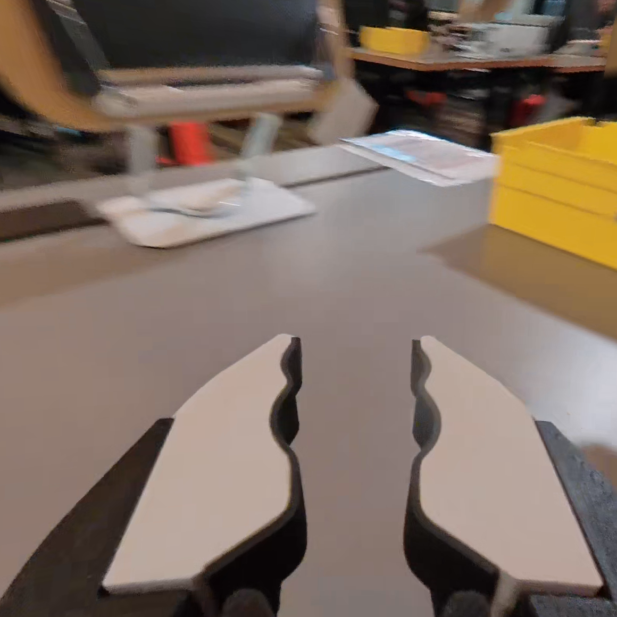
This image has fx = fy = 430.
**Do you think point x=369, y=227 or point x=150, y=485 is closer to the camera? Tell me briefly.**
Point x=150, y=485 is closer to the camera.

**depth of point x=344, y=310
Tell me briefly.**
I'd estimate 391 millimetres.

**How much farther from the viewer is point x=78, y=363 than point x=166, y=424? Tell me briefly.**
Approximately 247 millimetres.

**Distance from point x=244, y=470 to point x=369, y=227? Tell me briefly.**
Roughly 499 millimetres in a straight line.

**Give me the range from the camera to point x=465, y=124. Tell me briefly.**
It's 4629 millimetres away.

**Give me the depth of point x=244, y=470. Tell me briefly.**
Close to 79 millimetres.

